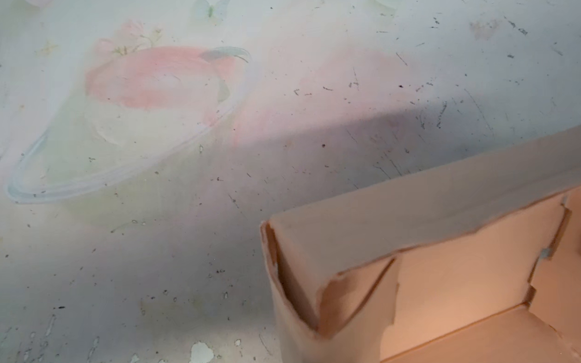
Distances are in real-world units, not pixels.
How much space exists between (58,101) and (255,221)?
262 mm

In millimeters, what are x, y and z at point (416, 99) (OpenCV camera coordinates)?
(120, -71, 314)

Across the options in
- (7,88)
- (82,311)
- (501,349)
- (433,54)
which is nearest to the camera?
(501,349)

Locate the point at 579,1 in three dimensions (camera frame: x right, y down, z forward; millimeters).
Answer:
(290, -166, 349)

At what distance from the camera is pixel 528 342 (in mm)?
167

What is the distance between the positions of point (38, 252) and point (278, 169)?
0.234 m

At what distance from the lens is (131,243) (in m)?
0.274

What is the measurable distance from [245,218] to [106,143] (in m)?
0.168

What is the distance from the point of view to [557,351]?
16.5cm

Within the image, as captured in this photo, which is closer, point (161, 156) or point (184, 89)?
point (161, 156)

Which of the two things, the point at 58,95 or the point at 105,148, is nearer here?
the point at 105,148

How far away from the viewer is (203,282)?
255 mm

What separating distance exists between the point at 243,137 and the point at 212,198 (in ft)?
0.214

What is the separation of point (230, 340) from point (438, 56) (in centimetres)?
31.9

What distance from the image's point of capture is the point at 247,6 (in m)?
0.380

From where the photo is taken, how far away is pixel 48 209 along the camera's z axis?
29.3cm

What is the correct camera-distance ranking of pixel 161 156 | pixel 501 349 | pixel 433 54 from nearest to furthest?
pixel 501 349
pixel 161 156
pixel 433 54

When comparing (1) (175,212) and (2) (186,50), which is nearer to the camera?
(1) (175,212)

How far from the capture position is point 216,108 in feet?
1.070

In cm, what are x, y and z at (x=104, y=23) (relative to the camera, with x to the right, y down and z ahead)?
(-22.2, -17.3, 38.7)

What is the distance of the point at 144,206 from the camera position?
28.7 cm

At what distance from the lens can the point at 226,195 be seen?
28.7 centimetres

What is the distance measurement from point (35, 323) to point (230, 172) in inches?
8.22
